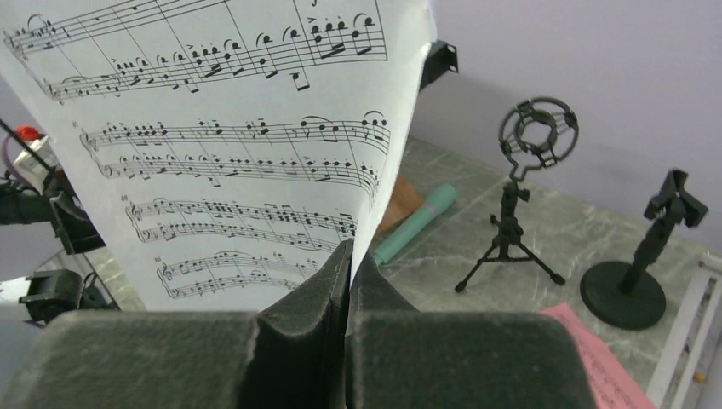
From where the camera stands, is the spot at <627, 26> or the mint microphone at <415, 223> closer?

The spot at <627, 26>

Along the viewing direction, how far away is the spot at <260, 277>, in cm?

20.9 centimeters

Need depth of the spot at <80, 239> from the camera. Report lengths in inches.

21.2 inches

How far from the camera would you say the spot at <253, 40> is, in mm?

131 millimeters

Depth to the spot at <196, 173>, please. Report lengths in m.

0.173 meters

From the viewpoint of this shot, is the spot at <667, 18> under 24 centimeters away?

No

